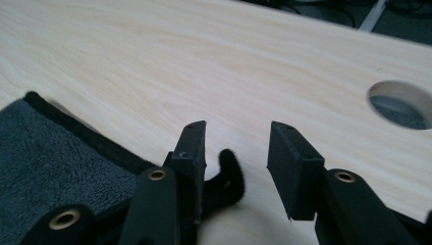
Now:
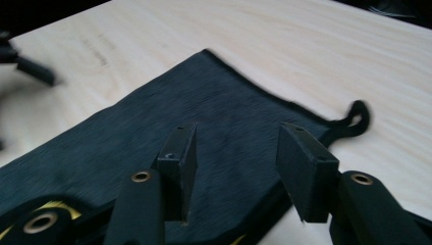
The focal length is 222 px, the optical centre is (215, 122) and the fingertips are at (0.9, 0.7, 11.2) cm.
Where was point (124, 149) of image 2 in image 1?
out of view
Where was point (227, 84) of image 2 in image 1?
[55, 146]
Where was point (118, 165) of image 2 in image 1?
out of view
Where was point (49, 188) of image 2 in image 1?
out of view
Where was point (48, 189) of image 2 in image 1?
out of view
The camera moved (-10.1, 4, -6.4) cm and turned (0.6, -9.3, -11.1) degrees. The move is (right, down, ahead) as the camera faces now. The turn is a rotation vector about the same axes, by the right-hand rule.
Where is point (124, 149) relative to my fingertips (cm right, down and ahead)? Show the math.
Match in image 1: out of view, so can't triangulate
Depth by eye: about 20.3 cm
Right of the camera = (x - centre x) * depth / focal length = (124 - 215) * 20.3 / 222 = -8.3 cm
Down from the camera = (y - centre y) * depth / focal length = (149 - 122) * 20.3 / 222 = 2.5 cm
From the fingertips = (right, down, depth) - fingertips = (-8.3, 2.5, 20.3) - (0.9, 0.7, 11.2) = (-9.2, 1.8, 9.1) cm
Between the fingers? no
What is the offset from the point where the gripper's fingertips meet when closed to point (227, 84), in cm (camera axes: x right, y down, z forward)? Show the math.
Match in image 1: (55, 146)
Lens distortion: small
Corrected for the turn = (55, 146) rotated by (-0.6, 9.3, 11.1) degrees = (103, 121)
Parallax in x = 103 - 227 = -124 px
Pixels from centre = 103 - 215 = -112 px
Depth = (focal length * move right - pixels from centre * move ahead) / parallax = (222 * (-10.1) - (-112) * (-6.4)) / (-124) = (-2242.2 - 716.8) / (-124) = -2959 / (-124) = 23.9 cm
Right of the camera = (x - centre x) * depth / focal length = (227 - 215) * 23.9 / 222 = 1.3 cm
Down from the camera = (y - centre y) * depth / focal length = (84 - 122) * 23.9 / 222 = -4.1 cm
From the fingertips = (right, down, depth) - fingertips = (1.3, -4.1, 23.9) - (0.9, 0.7, 11.2) = (0.4, -4.8, 12.7) cm
Between the fingers? no
